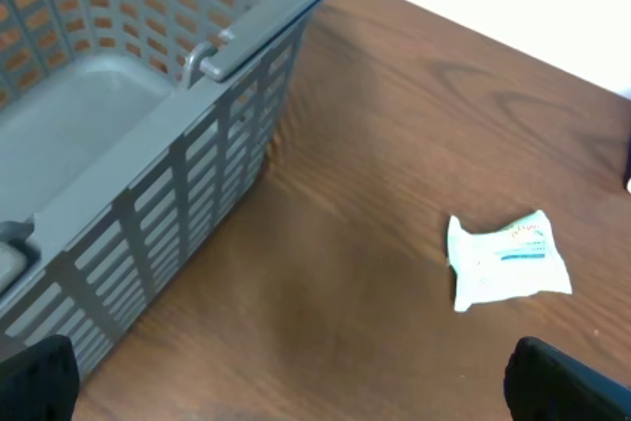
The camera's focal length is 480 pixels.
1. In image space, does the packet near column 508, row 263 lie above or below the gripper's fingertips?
above
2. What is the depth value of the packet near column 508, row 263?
about 43.4cm
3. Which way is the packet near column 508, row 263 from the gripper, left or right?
right
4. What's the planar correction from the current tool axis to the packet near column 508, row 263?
right by 20.1cm, then down by 17.4cm
